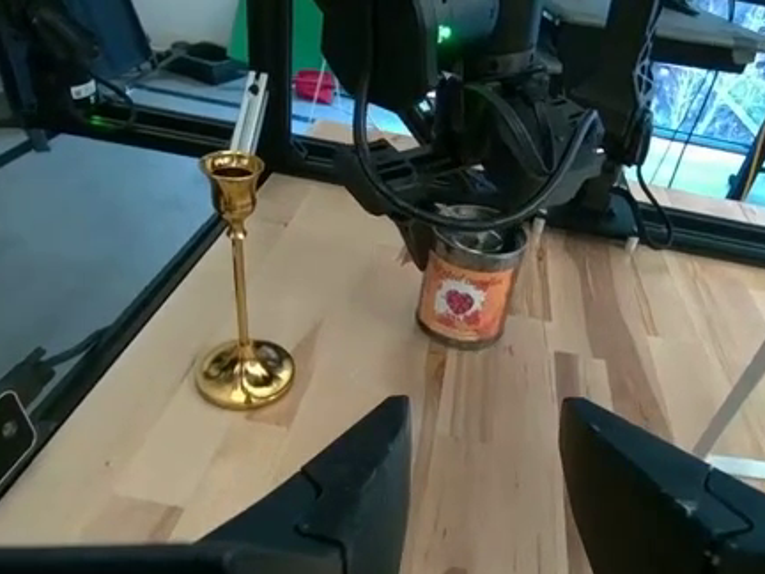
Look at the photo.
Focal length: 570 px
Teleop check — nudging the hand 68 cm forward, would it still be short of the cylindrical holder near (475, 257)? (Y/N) N
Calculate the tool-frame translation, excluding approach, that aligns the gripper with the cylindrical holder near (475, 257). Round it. Move the gripper 1 cm right and 5 cm down.
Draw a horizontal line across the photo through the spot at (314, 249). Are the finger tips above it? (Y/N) N.
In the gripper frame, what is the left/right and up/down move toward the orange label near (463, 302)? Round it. In gripper coordinates, pointing the fingers straight at the orange label near (463, 302) calls for a shift of 1 cm right and 9 cm down.
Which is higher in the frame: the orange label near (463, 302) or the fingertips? The orange label near (463, 302) is higher in the frame.
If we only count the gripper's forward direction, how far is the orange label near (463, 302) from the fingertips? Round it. Estimated 32 cm.
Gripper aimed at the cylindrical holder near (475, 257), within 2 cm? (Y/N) N
